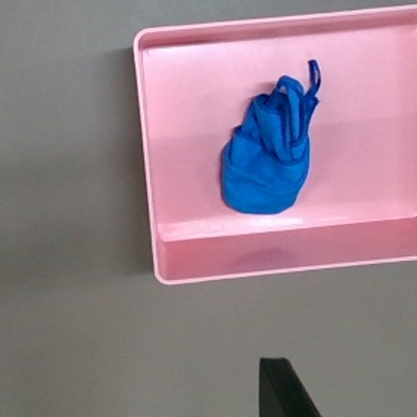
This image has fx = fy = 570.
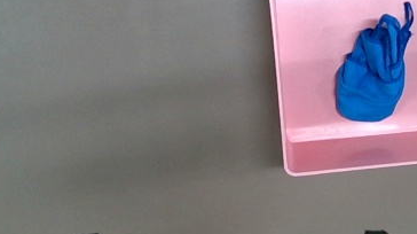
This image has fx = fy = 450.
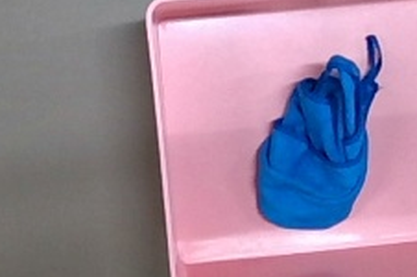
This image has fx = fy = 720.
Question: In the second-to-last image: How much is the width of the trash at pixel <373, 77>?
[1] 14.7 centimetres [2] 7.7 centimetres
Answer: 2

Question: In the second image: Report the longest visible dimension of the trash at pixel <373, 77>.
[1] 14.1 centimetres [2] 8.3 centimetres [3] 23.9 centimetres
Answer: 1

